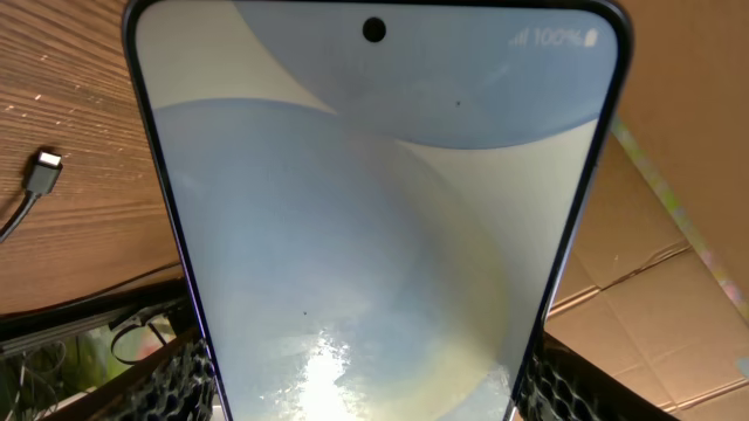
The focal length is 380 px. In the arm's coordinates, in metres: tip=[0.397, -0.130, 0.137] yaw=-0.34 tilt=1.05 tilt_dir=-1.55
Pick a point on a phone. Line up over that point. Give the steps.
Phone: pixel (376, 130)
Spot straight below the gripper: (371, 345)
Offset right in the picture ≈ 0.022 m
Offset up in the picture ≈ 0.041 m
Picture right, in the arm's axes = (cos(yaw), sin(yaw)) = (cos(-0.34), sin(-0.34)) = (0.943, -0.333)
Picture up, in the arm's axes = (-sin(yaw), cos(yaw)) = (0.333, 0.943)
Move = offset right × picture right + offset up × picture up = 0.022 × (0.943, -0.333) + 0.041 × (0.333, 0.943) = (0.034, 0.031) m
Goal = tip + move = (0.397, -0.130) + (0.034, 0.031) = (0.431, -0.099) m
Distance to move = √(0.034² + 0.031²) = 0.046 m
Lined up to begin with (within 0.02 m)? 0.046 ≥ 0.02, so no
